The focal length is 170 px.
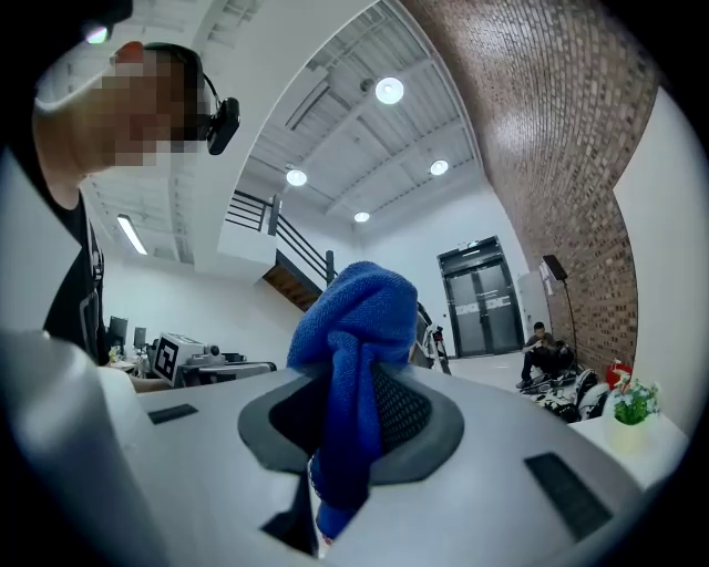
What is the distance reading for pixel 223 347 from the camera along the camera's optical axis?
2.976m

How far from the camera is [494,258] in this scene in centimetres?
393.0

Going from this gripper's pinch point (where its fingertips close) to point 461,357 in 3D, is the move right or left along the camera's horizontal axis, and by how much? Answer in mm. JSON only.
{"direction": "right", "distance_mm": 3107}

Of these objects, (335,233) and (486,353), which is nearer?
(486,353)

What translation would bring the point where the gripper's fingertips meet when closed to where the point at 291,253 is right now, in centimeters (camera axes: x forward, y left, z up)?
(400.8, 160.1, 76.6)

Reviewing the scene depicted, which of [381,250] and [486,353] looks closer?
[486,353]

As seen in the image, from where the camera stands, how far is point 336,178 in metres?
5.171

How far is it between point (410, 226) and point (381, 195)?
1.654 m

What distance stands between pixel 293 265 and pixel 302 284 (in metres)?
0.497

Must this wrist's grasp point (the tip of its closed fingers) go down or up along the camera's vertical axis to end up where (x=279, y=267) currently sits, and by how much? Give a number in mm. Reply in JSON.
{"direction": "up", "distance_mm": 356}

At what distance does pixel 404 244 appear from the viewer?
19.550ft

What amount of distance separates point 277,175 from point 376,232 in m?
4.333

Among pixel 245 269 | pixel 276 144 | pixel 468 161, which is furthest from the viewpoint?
pixel 468 161

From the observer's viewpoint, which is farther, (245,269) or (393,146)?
(393,146)

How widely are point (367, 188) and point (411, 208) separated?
1.835 m

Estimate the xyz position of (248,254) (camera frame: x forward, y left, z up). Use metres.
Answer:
(2.761, 1.944, 0.490)

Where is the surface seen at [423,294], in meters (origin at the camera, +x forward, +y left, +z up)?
(5.209, -2.241, -0.430)

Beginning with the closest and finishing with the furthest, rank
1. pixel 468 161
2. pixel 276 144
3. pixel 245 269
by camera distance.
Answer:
pixel 245 269 → pixel 276 144 → pixel 468 161

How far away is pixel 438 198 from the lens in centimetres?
524.1

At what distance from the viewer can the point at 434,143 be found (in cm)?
386.5

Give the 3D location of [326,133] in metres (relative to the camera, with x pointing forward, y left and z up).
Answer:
(3.604, 0.762, 3.952)

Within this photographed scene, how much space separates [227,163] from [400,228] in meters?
5.956

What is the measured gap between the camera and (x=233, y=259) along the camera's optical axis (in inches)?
104.05

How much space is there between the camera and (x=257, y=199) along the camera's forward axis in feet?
10.272

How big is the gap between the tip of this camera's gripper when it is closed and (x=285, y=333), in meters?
4.681

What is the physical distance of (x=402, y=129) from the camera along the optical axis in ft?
11.670

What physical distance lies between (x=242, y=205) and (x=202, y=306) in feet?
7.711
